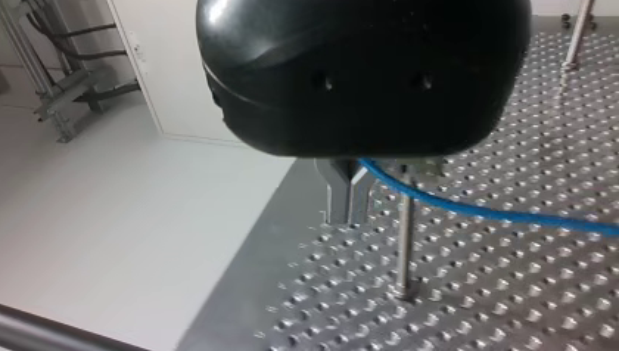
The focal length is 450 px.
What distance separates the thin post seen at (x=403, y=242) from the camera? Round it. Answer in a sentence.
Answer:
It's 0.3 m away.
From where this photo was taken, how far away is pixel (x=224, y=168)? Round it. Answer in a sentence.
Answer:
The depth is 1.6 m.
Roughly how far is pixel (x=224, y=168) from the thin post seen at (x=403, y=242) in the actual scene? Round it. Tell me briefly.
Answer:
Estimated: 1.4 m.
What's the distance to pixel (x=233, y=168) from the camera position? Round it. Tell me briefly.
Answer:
About 1.6 m from the camera.
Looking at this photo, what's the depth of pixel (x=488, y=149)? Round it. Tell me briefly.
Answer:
Approximately 0.4 m.
